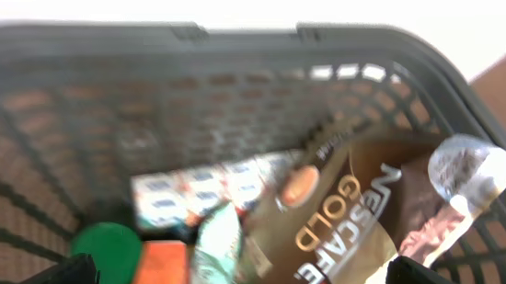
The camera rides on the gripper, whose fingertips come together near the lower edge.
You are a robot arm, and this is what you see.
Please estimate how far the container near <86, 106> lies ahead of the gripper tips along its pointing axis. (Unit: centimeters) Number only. 16.1
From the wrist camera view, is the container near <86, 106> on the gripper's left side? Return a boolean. True
